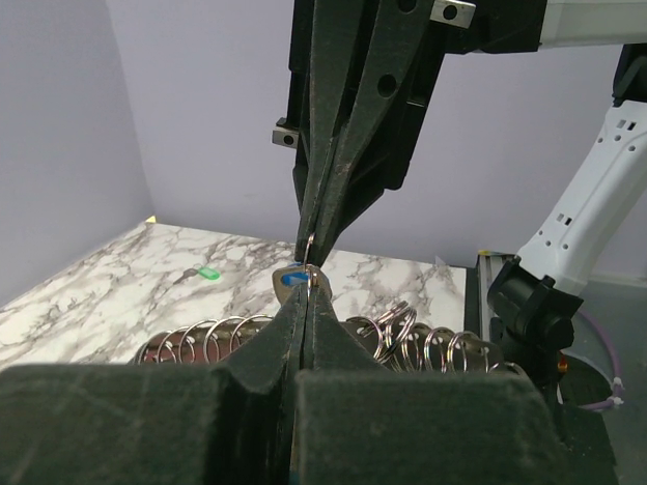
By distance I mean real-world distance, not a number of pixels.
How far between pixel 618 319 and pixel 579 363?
137 mm

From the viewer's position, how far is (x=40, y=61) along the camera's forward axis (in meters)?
0.67

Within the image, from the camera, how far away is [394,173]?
0.22m

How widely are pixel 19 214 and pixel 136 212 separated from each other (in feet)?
0.90

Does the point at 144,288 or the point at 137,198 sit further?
the point at 137,198

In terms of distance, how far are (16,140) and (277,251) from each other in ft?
1.53

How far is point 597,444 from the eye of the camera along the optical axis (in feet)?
1.38

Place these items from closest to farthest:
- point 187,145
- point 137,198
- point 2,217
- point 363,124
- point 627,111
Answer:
point 363,124
point 627,111
point 2,217
point 187,145
point 137,198

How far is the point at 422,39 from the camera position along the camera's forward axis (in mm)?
168

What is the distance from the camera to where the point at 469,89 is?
659 mm

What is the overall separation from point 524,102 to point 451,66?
129mm

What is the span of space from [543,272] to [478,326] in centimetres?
19.5

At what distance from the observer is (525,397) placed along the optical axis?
3.2cm

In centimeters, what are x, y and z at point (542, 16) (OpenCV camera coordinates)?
(14.1, -14.5, 25.8)

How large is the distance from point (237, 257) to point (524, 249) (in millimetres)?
514

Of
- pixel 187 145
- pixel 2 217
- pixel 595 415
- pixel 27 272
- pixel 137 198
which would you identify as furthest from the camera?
pixel 137 198

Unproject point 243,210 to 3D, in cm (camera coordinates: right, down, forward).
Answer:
(-17.7, -7.0, 90.0)

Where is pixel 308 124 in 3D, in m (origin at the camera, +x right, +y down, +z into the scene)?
(-0.008, -0.059, 0.206)

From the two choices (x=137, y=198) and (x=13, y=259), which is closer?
(x=13, y=259)

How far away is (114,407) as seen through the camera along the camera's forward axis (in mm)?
32

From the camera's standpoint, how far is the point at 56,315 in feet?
2.07

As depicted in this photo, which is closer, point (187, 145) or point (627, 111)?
point (627, 111)

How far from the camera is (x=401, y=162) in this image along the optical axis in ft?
0.71
